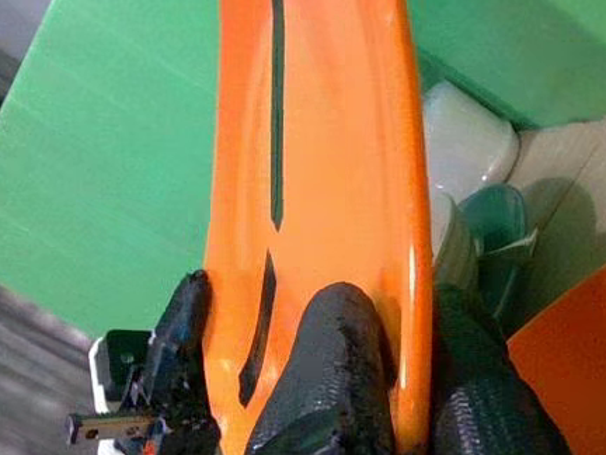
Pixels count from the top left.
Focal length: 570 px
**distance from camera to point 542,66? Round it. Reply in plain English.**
Relative to the camera, point 542,66 sits at a depth of 38 cm.

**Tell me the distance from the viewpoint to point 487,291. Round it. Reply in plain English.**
In this image, the depth of point 487,291 is roughly 35 cm.

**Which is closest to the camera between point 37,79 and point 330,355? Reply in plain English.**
Of the two, point 37,79 and point 330,355, the one nearest the camera is point 330,355.

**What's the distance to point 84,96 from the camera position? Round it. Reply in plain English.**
The camera sees point 84,96 at a depth of 64 cm.

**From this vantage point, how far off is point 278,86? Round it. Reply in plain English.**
Measured from the camera, point 278,86 is 19 cm away.

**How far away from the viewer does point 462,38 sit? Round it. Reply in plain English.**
Measured from the camera, point 462,38 is 43 cm away.

